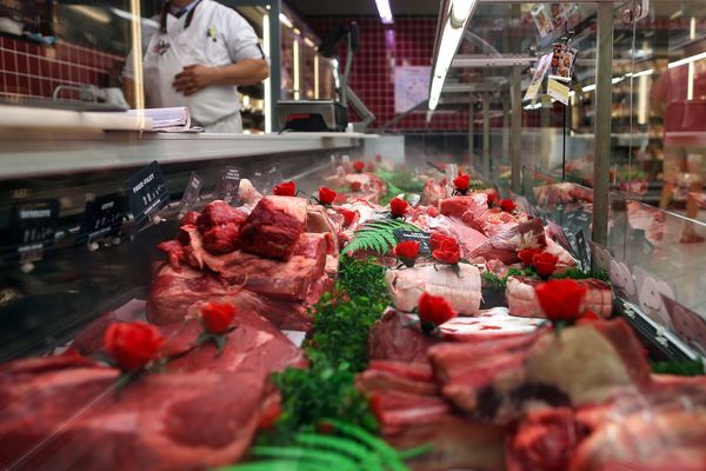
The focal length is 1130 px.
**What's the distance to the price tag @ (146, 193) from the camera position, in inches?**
70.7

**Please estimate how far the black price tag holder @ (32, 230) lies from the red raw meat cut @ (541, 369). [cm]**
67.2

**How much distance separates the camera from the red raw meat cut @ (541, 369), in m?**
1.278

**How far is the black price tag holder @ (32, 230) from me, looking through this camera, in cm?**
146.5

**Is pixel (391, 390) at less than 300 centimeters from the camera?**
yep

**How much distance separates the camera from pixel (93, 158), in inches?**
63.0

